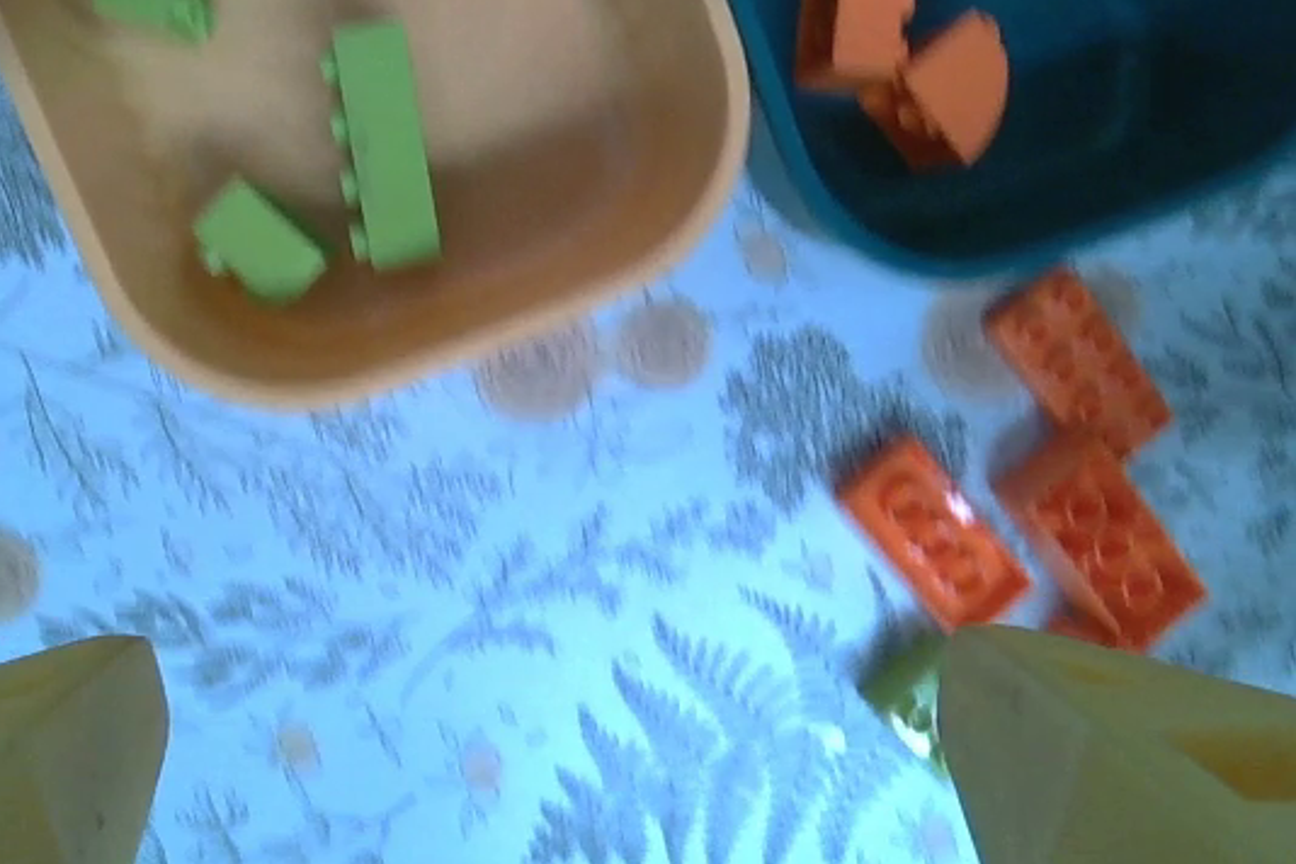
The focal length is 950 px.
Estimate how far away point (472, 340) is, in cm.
22.7
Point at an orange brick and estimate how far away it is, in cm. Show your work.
Location: (904, 501)
Edge pixels: (899, 566), (970, 508)
Apparent size = √((970 − 899)² + (566 − 508)²) = 92 px
True size ≈ 2.9 cm
Depth = focal length × true size ÷ apparent size = 950 × 2.9 ÷ 92 = 29.9 cm
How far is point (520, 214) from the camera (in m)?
0.29
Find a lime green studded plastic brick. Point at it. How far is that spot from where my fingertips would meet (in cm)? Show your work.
Where the fingertips would meet: pixel (550, 672), depth ≈ 9.4 cm
Lime green studded plastic brick: pixel (246, 239), depth ≈ 25.1 cm
Forward = object depth − fingertip depth = 25.1 − 9.4 = 15.7 cm
Right of the fingertips ≈ -7.8 cm
Down from the fingertips ≈ -5.8 cm
Straight-line distance = √(forward² + right² + down²) = √(15.7² + (-7.8)² + (-5.8)²) = 18.5 cm
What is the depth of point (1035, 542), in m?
0.30
